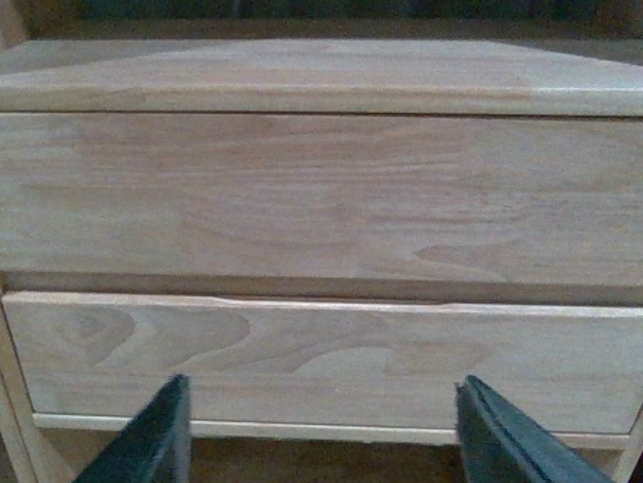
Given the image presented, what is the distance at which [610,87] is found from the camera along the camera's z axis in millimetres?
388

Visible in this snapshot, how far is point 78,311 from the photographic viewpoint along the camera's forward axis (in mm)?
462

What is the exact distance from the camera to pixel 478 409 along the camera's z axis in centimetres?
9.3

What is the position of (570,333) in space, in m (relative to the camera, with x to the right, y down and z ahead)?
(0.201, 0.075, 0.480)

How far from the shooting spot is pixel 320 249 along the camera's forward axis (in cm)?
43.6

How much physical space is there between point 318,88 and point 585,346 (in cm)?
30.7

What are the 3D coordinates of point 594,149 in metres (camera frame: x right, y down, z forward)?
(0.182, -0.061, 0.402)

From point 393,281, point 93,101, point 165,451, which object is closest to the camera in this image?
point 165,451

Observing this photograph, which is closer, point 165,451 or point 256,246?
point 165,451

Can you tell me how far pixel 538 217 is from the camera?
0.427 metres

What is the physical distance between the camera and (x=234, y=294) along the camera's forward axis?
46.8cm

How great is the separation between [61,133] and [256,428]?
314 millimetres

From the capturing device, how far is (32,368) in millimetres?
494

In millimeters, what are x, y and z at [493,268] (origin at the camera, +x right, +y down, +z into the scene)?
(130, 21, 448)

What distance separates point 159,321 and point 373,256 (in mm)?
184

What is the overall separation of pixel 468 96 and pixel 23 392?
45.9 cm

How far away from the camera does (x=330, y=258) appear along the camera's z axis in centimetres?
44.0

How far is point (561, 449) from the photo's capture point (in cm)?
8.2

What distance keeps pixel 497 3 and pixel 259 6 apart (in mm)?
306

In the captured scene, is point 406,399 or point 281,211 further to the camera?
point 406,399

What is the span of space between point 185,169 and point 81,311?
0.163 metres

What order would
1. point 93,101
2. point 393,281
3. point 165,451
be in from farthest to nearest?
point 393,281
point 93,101
point 165,451
